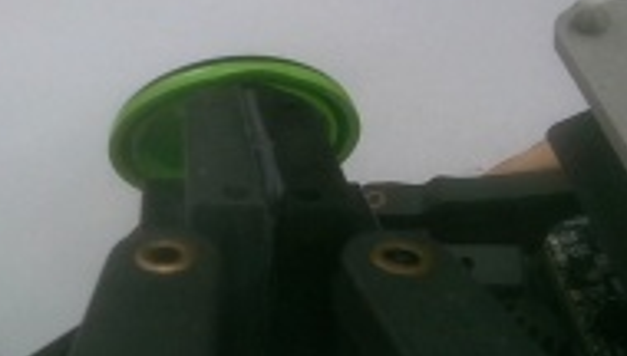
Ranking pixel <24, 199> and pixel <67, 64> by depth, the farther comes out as pixel <67, 64>.
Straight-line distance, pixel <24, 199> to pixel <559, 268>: 17.8 centimeters.
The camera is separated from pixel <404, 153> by 30.9 centimeters.
